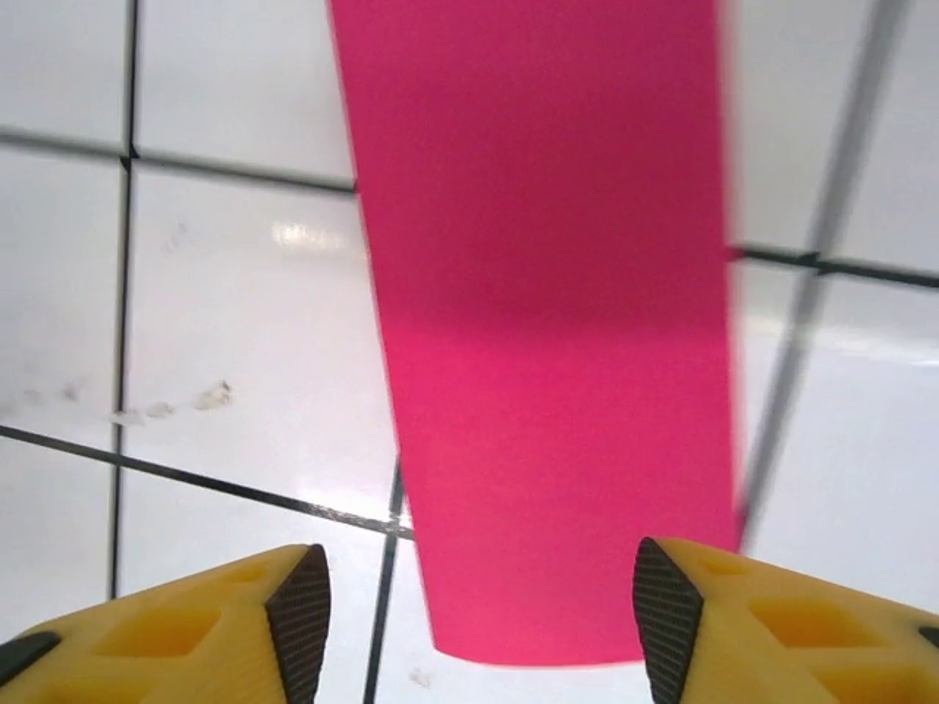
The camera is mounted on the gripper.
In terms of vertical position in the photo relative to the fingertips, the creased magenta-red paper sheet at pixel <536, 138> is further up.
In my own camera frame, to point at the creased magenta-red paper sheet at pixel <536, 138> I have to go up.
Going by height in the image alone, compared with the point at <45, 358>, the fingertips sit lower.
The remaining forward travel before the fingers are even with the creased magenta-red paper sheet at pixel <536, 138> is 9.0 cm.
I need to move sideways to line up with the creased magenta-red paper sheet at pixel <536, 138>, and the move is 1.5 cm right.
